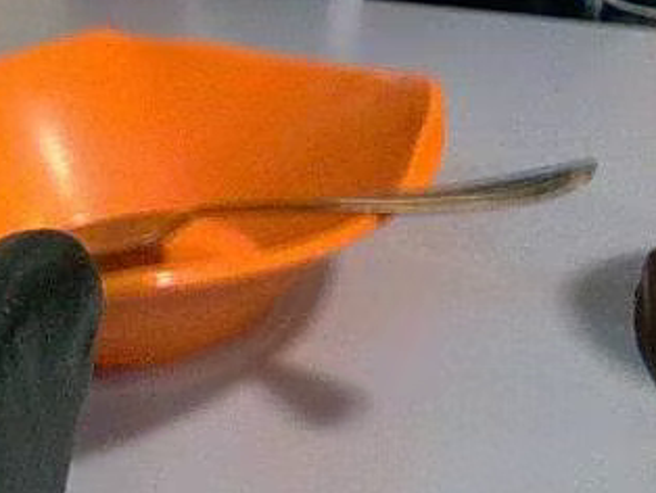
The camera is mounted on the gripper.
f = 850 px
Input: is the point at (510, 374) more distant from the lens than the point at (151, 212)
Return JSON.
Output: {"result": false}
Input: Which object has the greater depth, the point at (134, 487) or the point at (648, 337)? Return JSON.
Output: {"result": "point at (134, 487)"}
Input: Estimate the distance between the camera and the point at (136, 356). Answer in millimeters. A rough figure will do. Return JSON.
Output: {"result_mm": 229}
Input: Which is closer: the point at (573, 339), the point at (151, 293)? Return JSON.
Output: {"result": "point at (151, 293)"}
